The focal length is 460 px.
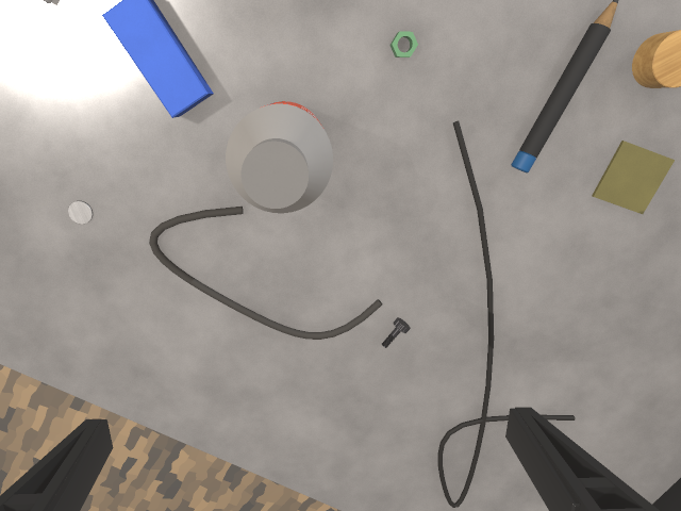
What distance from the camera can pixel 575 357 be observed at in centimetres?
43.3

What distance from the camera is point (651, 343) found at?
43.4 centimetres

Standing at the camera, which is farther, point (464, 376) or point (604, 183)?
point (464, 376)

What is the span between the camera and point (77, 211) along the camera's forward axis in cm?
34.8

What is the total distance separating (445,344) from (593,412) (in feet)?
0.55

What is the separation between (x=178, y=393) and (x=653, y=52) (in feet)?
1.50

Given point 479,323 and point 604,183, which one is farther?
point 479,323

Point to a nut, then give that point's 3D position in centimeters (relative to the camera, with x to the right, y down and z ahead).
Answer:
(411, 40), at (4.9, -15.0, 32.5)

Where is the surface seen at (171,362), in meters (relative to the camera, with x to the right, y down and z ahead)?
(-0.152, 0.096, 0.402)

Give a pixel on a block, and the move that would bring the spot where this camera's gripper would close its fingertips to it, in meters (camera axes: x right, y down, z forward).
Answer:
(159,54), offset (-0.113, -0.176, 0.183)

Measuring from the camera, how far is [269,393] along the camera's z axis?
0.42m

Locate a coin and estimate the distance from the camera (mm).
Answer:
(80,212), 348 mm

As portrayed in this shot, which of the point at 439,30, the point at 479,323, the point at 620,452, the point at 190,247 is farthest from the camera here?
the point at 620,452

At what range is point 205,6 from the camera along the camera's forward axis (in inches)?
12.26

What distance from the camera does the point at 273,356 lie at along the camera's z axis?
16.05 inches

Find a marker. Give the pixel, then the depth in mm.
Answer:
(565, 88), 339 mm

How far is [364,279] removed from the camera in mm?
390

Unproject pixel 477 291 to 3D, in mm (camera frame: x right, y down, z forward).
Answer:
(116, 31, 402)

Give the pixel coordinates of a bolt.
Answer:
(396, 331)

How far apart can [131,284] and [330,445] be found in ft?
0.79

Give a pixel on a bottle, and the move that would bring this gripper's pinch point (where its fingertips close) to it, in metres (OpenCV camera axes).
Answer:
[278, 159], offset (-0.020, -0.085, 0.085)

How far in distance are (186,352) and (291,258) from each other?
0.13 meters

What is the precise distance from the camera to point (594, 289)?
0.41 metres
